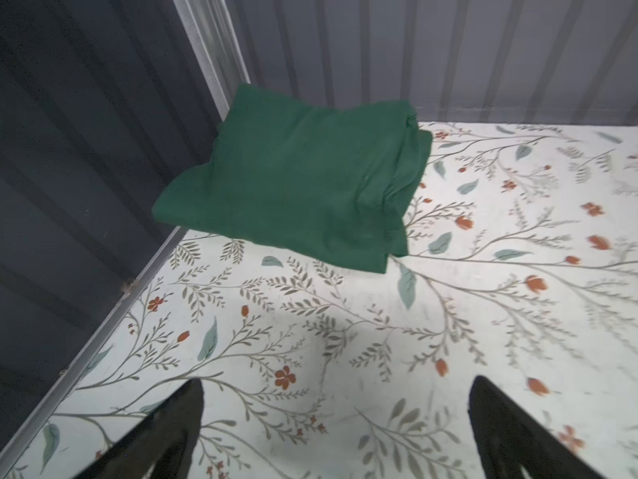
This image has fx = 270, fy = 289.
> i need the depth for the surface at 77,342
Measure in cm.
28.2 centimetres.
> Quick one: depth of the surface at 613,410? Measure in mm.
145 millimetres.
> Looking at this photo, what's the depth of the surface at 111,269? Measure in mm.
306 millimetres.
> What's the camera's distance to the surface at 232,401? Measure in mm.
186 millimetres.
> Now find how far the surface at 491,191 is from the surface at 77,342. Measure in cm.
44.2 centimetres.
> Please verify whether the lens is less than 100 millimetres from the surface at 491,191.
No.
